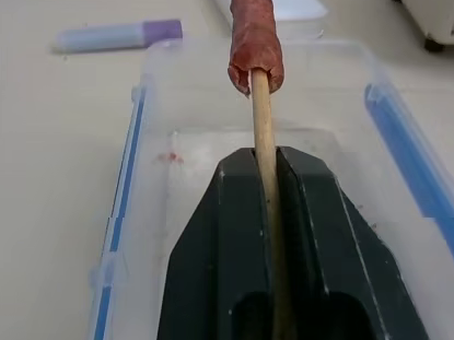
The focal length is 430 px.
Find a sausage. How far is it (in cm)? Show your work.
Location: (256, 49)
Opposite edges: (232, 39), (278, 39)
Apparent span = 278 - 232 = 46 px
Real span ≈ 1.4 cm
Depth = focal length * real span / apparent span = 430 * 1.4 / 46 = 13.1 cm
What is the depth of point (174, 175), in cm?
24.8
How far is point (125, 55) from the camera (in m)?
0.364
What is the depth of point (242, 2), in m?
0.158
